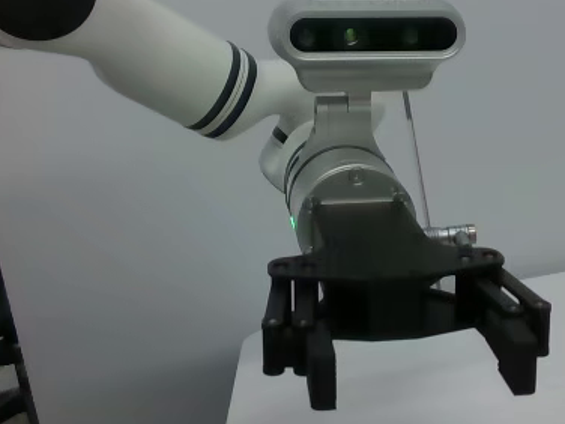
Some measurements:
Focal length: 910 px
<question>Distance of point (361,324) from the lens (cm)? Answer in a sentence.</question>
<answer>The depth is 37.7 centimeters.</answer>
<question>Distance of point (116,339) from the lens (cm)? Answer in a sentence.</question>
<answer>The depth is 88.1 centimeters.</answer>
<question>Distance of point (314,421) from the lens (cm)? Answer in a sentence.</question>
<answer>The depth is 63.4 centimeters.</answer>
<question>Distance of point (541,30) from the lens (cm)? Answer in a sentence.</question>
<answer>The depth is 81.6 centimeters.</answer>
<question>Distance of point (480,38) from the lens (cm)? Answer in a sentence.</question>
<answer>The depth is 81.9 centimeters.</answer>
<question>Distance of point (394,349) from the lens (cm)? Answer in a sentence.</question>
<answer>The depth is 73.7 centimeters.</answer>
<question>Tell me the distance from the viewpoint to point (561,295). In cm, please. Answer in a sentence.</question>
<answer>I'd estimate 78.5 centimeters.</answer>
